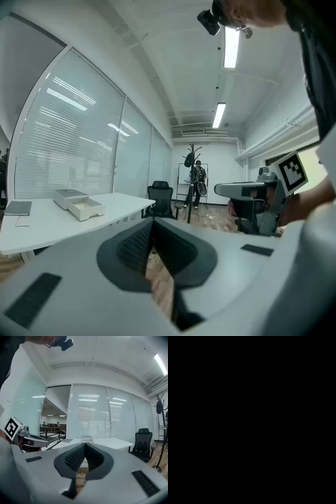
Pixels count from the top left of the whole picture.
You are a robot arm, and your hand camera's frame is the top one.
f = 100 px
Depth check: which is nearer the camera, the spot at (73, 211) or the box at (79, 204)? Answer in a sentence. I'd say the spot at (73, 211).
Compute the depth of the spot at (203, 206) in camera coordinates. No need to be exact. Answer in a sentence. Its depth is about 3626 mm.
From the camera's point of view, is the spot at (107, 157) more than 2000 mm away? No
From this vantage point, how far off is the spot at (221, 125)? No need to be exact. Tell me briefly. 3590 mm from the camera.
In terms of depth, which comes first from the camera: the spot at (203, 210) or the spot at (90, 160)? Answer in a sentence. The spot at (90, 160) is the nearer one.
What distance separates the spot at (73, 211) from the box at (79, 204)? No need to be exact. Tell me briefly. Straight line: 168 mm.
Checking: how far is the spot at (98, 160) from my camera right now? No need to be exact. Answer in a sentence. The camera is 964 mm from the spot at (98, 160).
